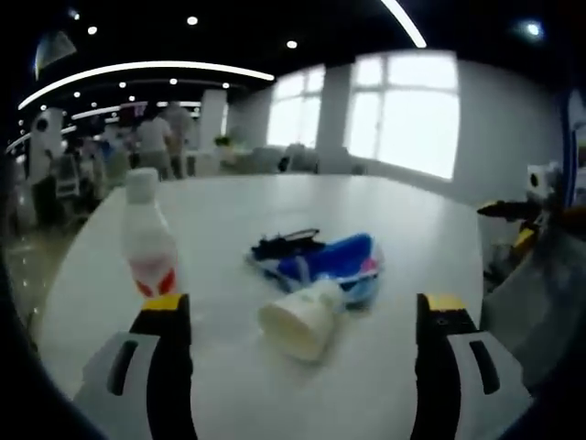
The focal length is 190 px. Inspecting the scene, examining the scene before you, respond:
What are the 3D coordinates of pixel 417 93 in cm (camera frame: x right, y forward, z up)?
(152.0, 185.6, 158.8)

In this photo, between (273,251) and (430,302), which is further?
(273,251)

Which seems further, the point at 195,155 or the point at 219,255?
the point at 195,155

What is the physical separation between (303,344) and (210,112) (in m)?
5.84

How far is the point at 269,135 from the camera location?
441.0 centimetres

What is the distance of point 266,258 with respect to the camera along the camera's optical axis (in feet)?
0.99

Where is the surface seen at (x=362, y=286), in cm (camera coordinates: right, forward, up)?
(9.0, 26.6, -10.5)

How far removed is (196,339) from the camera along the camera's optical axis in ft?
0.53

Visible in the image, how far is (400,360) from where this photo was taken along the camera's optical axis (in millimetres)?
157

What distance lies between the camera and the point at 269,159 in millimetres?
1527

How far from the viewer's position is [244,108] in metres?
5.20

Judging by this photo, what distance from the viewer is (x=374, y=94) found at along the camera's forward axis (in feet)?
7.71

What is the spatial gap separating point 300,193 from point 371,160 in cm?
215.9

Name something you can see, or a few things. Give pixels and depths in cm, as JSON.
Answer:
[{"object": "table", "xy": [412, 238], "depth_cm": 50.1}]

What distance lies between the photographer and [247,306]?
22.9 cm

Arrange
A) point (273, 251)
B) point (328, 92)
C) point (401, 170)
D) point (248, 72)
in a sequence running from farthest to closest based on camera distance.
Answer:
point (248, 72)
point (328, 92)
point (401, 170)
point (273, 251)

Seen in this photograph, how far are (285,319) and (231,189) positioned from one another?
2.285ft

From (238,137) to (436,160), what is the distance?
5428 millimetres
